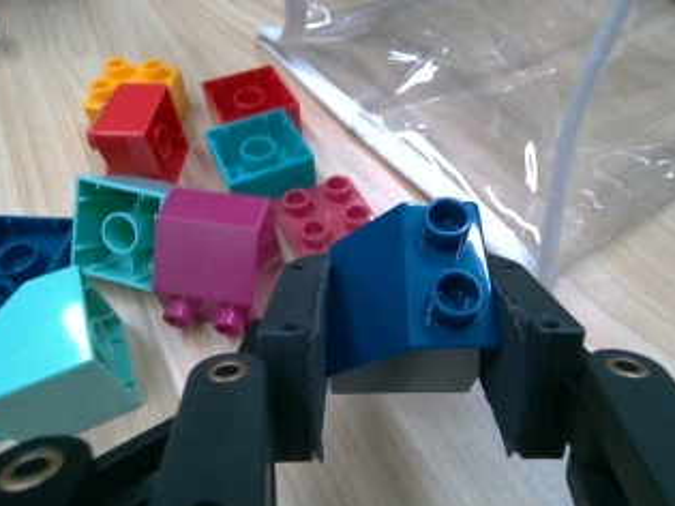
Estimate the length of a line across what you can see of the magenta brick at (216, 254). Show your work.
True size ≈ 4.0 cm
Edges: (209, 320), (224, 194)
Size in the image = √((224 − 209)² + (320 − 194)²) = 127 px
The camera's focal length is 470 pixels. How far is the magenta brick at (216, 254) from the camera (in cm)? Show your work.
Depth = focal length × true size ÷ size in the image = 470 × 4.0 ÷ 127 = 14.8 cm
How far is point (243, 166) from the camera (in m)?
0.17
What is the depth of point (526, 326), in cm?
7.3
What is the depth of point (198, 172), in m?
0.19
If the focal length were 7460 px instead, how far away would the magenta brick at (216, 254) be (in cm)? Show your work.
Depth = focal length × true size ÷ size in the image = 7460 × 4.0 ÷ 127 = 235.0 cm
